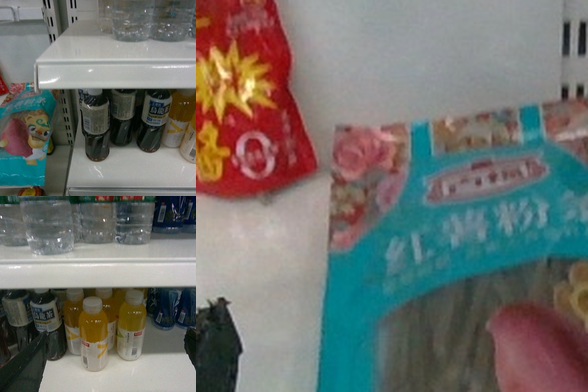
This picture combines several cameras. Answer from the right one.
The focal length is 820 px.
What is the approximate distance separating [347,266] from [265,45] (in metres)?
0.164

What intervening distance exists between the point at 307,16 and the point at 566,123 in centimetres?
19.0

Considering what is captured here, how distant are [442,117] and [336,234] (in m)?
0.129

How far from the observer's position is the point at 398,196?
519mm

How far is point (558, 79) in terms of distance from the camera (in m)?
0.570

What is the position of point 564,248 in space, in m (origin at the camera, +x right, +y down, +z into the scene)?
(0.090, 0.027, 0.414)

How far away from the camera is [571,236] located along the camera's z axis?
42.2cm

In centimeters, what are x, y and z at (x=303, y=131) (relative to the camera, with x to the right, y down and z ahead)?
(-6.0, -4.5, 56.9)

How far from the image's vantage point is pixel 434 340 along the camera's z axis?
0.391 meters

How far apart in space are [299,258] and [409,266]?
95 mm

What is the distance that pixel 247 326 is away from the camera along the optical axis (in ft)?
1.524

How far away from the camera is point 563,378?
344 mm

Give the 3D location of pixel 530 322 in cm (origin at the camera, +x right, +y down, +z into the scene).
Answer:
(6.4, 5.9, 37.2)

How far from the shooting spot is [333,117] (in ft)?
1.891

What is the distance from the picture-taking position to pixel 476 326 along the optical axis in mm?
386

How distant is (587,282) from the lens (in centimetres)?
39.3
